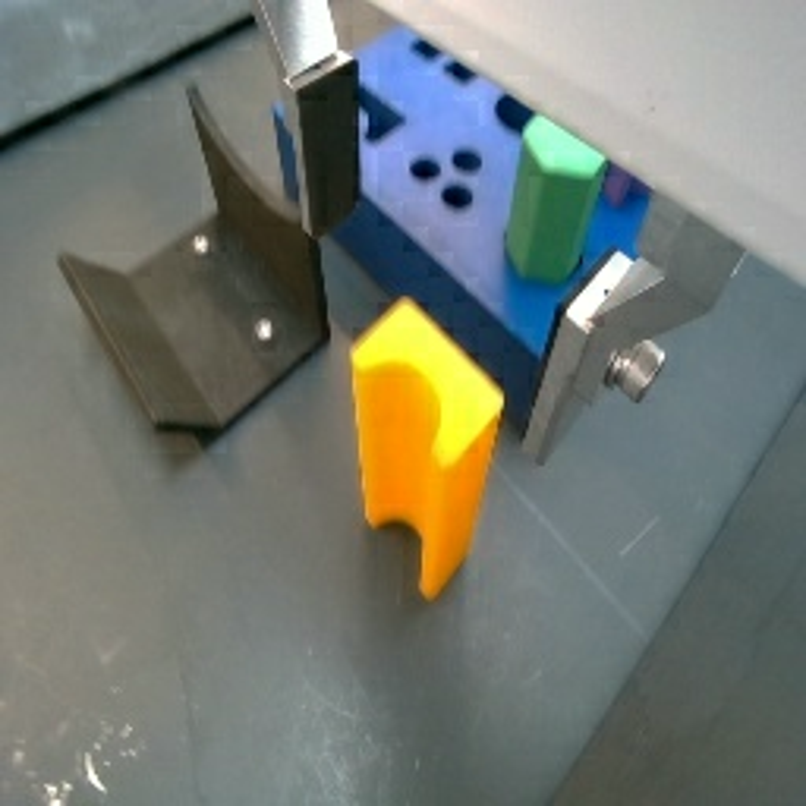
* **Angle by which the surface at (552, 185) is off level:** 90 degrees
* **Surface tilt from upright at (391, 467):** 1 degree
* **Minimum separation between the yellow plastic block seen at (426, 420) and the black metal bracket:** 0.081 m
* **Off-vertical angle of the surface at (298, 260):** 1 degree
